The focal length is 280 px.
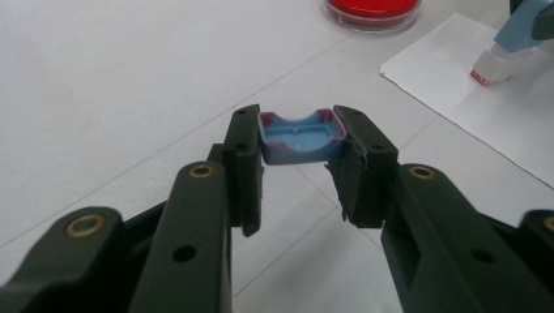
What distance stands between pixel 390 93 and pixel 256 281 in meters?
0.143

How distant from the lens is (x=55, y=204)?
0.151 m

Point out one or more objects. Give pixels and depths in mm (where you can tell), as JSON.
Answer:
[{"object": "table", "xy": [131, 64], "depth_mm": 213}, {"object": "blue cap", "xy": [301, 137]}]

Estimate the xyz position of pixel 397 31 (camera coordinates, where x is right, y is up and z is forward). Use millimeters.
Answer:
(95, 99, 223)

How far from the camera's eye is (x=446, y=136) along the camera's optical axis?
0.546ft

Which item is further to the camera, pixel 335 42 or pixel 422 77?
pixel 335 42

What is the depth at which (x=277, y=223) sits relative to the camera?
0.141 metres

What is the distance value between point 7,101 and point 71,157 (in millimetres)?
80

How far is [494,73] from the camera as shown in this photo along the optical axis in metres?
0.176

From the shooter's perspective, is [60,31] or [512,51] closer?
[512,51]

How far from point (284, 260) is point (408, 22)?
0.212m

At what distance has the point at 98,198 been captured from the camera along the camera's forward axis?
15.2cm

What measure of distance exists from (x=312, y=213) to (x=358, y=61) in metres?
0.122

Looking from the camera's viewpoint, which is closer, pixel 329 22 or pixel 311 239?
pixel 311 239

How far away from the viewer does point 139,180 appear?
0.157 m

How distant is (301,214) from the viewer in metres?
0.143

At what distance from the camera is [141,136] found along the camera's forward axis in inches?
6.87

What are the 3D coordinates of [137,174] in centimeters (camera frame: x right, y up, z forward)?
(-7.9, -1.0, 16.0)
